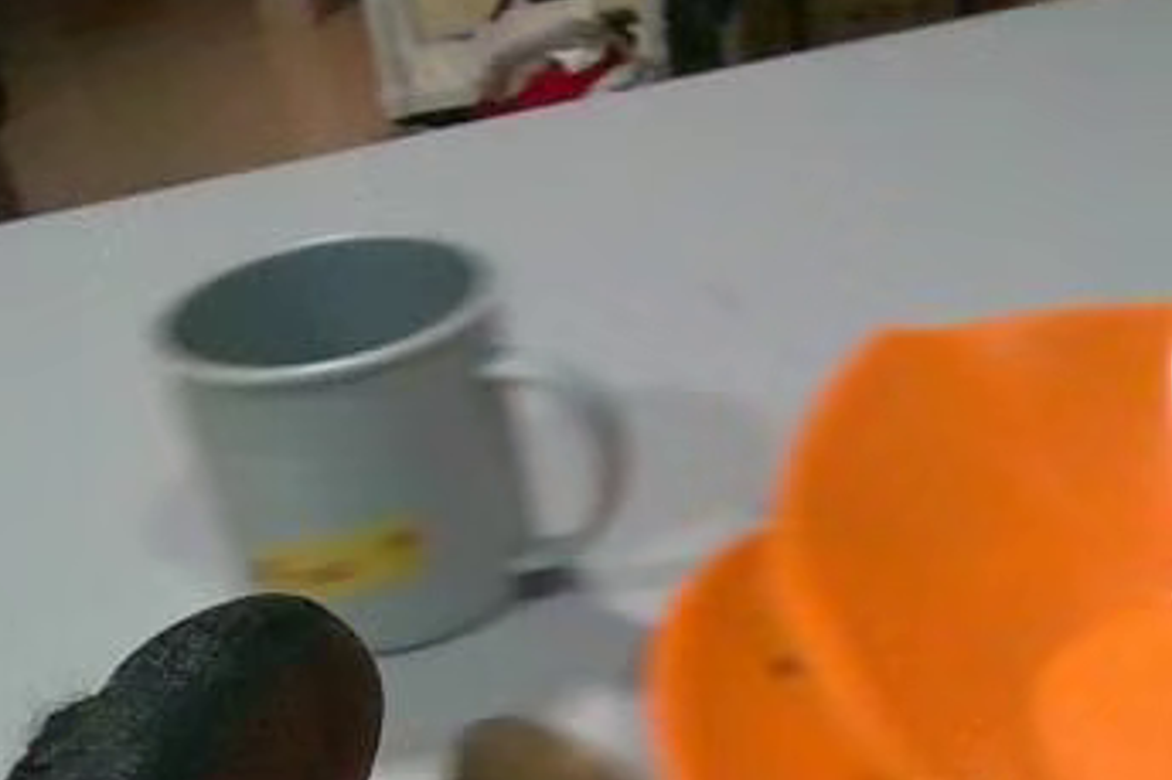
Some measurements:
**Is the width of the grey mug under 100 millimeters?**
Yes

**Without touching the camera, which way should the grey mug be moved sideways so that it's centred horizontally in the frame?**
Right

